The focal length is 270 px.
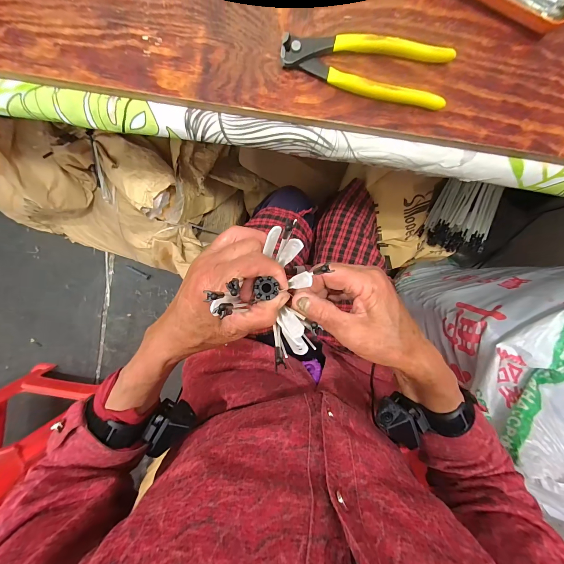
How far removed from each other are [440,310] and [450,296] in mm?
43

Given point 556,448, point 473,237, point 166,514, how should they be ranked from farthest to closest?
point 473,237
point 556,448
point 166,514

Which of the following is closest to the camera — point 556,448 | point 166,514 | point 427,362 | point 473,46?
point 166,514

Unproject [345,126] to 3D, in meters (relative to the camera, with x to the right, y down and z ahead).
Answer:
(0.066, -0.163, 0.283)

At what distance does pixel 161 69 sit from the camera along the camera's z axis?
27.4 centimetres

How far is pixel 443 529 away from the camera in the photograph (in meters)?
0.185

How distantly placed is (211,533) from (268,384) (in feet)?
0.704

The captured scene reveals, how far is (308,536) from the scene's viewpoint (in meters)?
0.158

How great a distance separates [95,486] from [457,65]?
525 millimetres

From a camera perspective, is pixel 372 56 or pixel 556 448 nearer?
pixel 372 56

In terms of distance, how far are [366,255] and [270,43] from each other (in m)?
0.351

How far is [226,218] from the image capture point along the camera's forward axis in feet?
2.754

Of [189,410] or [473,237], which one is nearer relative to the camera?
[189,410]

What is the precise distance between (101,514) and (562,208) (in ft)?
3.538

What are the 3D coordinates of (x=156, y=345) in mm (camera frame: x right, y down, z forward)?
(-116, 58, 249)

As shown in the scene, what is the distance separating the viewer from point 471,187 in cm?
55.8

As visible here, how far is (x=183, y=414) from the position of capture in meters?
0.299

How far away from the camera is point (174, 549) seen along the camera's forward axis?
0.145 metres

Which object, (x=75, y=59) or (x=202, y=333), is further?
(x=75, y=59)

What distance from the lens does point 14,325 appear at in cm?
101.9

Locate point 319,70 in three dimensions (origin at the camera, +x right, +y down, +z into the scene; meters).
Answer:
(0.037, -0.208, 0.265)

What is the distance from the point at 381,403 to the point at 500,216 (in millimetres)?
921

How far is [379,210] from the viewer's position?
60.6 cm
